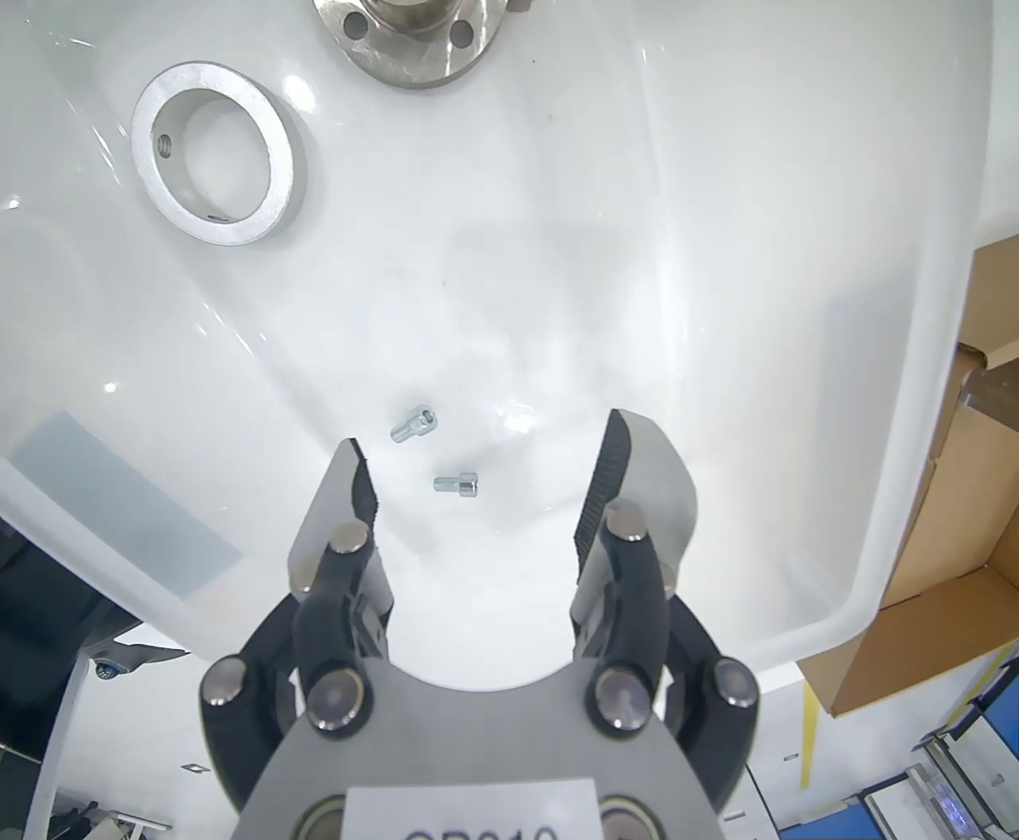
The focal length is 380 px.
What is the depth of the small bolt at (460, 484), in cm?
19.9
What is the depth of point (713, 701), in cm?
6.6
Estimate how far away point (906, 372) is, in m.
0.184
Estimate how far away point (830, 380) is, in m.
0.188
